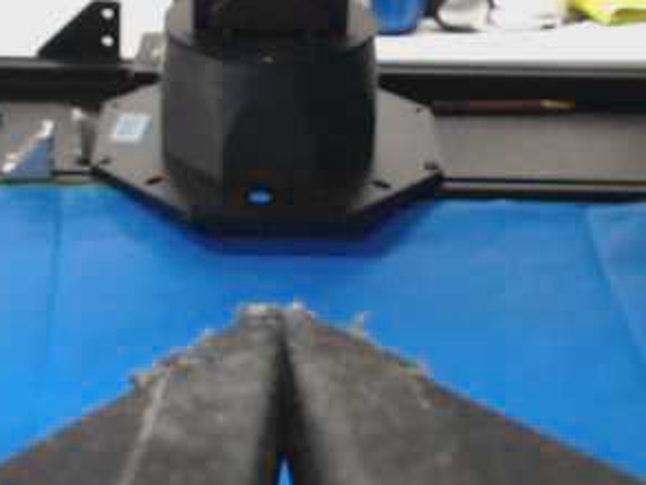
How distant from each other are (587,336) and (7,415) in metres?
0.265

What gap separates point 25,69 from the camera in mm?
861

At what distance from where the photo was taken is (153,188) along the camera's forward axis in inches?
28.39

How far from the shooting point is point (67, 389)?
61.2 cm

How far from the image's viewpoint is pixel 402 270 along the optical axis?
0.708 m

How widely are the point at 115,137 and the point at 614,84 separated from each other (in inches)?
11.88

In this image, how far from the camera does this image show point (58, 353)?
0.635 meters

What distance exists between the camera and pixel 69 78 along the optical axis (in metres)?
0.861

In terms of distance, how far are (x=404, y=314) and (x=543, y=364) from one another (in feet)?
0.231

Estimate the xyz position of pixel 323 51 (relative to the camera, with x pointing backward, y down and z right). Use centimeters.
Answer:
(-68.4, -9.0, 0.0)

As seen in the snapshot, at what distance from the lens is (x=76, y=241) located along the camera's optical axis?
719mm

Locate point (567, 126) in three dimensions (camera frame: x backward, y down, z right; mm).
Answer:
(-847, -67, 142)

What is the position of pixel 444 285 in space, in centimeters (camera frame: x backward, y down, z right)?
(-69.8, 2.1, 5.9)

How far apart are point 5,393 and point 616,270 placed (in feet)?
0.999

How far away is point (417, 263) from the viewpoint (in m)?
0.713

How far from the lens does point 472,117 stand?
85.1cm
